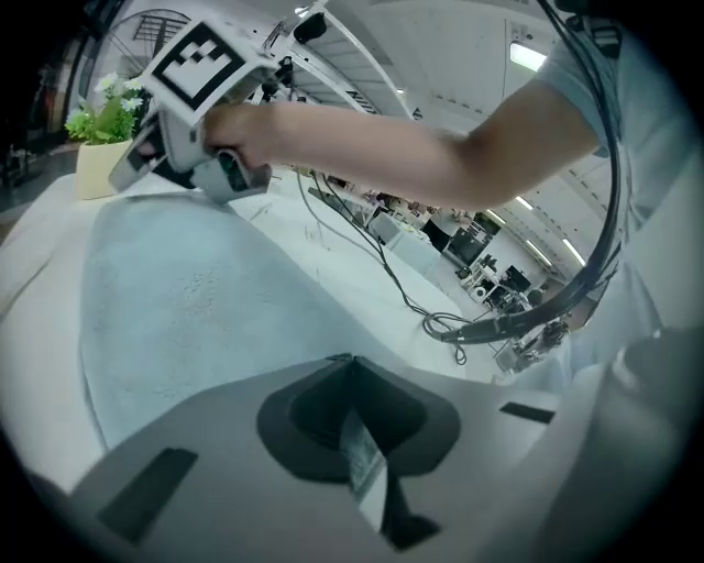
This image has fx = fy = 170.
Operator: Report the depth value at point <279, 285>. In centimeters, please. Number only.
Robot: 15.5
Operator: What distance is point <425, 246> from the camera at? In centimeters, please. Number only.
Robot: 163.8
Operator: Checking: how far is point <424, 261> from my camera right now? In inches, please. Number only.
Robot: 67.8
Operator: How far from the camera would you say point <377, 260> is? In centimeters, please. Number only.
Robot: 35.0
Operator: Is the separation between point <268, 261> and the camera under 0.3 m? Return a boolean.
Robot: true
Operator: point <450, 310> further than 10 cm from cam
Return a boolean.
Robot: true
